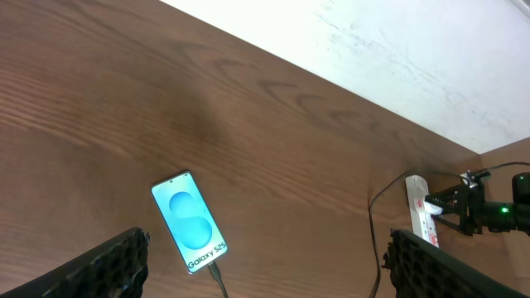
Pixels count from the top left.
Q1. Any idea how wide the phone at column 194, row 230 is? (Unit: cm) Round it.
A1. Around 6 cm, I'd say.

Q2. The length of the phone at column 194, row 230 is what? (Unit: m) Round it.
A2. Estimated 0.15 m.

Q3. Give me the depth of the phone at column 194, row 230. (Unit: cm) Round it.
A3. It's roughly 42 cm from the lens.

